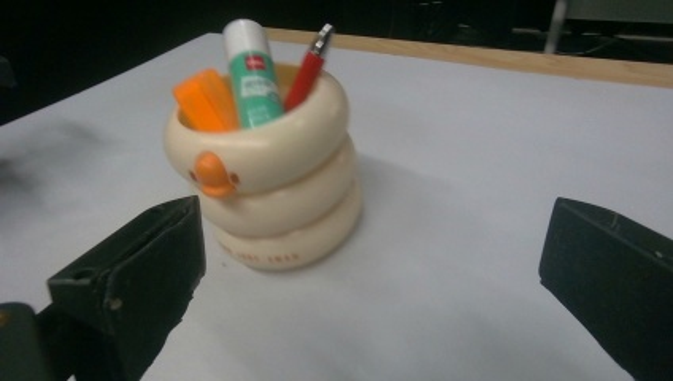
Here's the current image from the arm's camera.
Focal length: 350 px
What depth does the camera see the surface at 546,292 at in meters? Use a full sentence.
The surface at 546,292 appears at a camera distance of 0.180 metres.
What depth does the camera see the red pen seen at 308,70 at in meters? Use a full sentence.
The red pen seen at 308,70 appears at a camera distance of 0.182 metres.
What depth does the camera see the green glue stick seen at 253,75 at in meters? Use a full sentence.
The green glue stick seen at 253,75 appears at a camera distance of 0.179 metres.
What depth does the camera see the orange beak-like knob seen at 215,173 at in meters? Use a full sentence.
The orange beak-like knob seen at 215,173 appears at a camera distance of 0.154 metres.
What depth does the camera see the surface at 454,157 at in meters? Use a full sentence.
The surface at 454,157 appears at a camera distance of 0.272 metres.
What depth does the camera see the surface at 632,124 at in meters? Use a full sentence.
The surface at 632,124 appears at a camera distance of 0.269 metres.
I need to know which is nearer the camera, the surface at 297,97 or the surface at 151,124. Use a full sentence.
The surface at 297,97 and the surface at 151,124 differ in depth, and the closer of them is the surface at 297,97.
